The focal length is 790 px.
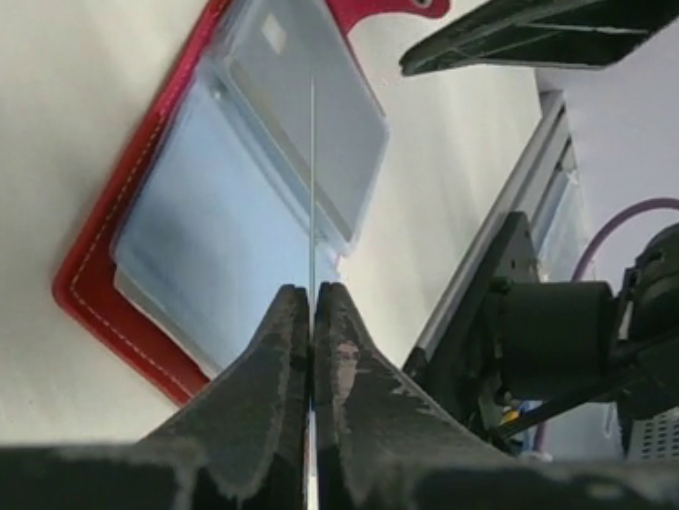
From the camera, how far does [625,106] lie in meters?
0.652

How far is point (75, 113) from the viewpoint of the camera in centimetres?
18.1

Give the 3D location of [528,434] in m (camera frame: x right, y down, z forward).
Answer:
(0.116, 0.110, 0.495)

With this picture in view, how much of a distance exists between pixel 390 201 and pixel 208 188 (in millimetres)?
138

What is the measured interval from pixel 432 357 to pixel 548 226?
246 mm

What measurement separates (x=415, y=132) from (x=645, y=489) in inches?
13.49

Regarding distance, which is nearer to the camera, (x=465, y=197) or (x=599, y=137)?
(x=465, y=197)

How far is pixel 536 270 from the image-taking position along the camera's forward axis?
0.515 meters

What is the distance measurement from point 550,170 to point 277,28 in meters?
0.411

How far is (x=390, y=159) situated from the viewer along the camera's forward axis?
0.341 m

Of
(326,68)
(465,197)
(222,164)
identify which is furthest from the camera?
(465,197)

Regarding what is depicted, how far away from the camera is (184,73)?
0.213 m

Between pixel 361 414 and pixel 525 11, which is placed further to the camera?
pixel 525 11

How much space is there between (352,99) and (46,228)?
13.7cm

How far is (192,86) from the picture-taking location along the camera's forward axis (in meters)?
0.210

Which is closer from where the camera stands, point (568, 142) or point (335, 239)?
point (335, 239)

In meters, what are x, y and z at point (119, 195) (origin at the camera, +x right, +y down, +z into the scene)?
(-0.054, -0.015, 0.190)

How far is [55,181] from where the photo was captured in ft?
0.576

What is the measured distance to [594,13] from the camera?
0.242m

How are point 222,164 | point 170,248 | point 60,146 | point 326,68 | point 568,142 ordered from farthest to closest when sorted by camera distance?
point 568,142 > point 326,68 > point 222,164 > point 170,248 > point 60,146

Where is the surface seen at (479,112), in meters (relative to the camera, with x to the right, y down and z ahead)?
(0.081, -0.083, 0.453)

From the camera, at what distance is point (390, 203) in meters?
0.339

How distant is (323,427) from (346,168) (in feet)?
0.650
